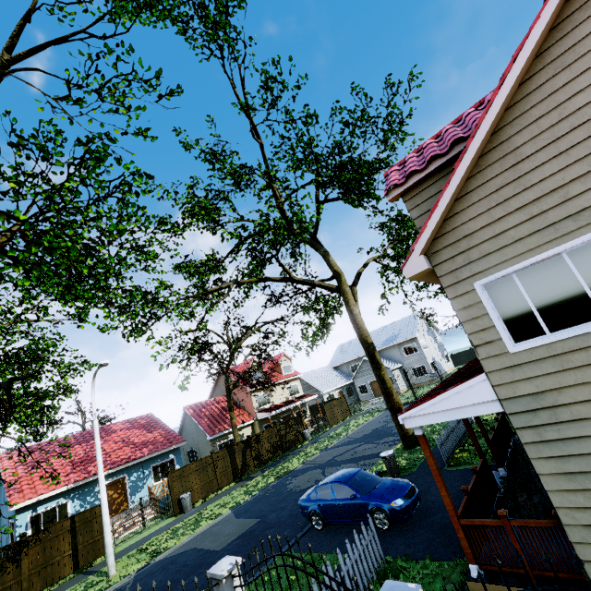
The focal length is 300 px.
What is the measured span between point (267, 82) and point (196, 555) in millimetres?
19376

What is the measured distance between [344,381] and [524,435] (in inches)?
1582

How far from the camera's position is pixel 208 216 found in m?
13.8

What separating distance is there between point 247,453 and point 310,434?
7.76 metres

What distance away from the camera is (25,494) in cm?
1738

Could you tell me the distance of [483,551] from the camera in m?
5.64

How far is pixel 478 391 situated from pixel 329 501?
7672 millimetres

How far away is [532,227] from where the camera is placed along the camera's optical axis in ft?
16.8

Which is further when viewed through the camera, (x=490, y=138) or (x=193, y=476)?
(x=193, y=476)

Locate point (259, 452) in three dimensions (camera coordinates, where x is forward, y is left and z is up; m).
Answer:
(24.34, 3.00, -12.97)

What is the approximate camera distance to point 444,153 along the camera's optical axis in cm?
629

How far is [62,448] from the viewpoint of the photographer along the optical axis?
72.4ft

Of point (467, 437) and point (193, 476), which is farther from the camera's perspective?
point (193, 476)

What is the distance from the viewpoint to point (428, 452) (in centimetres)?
626

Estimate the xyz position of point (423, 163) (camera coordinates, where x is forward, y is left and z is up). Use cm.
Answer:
(674, -292, 300)

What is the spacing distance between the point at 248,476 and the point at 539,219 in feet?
78.9

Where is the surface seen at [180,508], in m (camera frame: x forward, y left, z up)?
(18.78, 7.31, -13.53)

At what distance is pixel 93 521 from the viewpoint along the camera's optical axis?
15.7 m

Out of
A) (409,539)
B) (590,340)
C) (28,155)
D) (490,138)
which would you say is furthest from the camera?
(409,539)

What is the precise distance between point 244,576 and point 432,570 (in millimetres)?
6163

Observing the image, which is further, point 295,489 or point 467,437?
point 295,489

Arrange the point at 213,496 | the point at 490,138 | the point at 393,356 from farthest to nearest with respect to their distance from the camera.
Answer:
the point at 393,356 > the point at 213,496 > the point at 490,138

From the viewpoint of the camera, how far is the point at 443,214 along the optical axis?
5906 mm
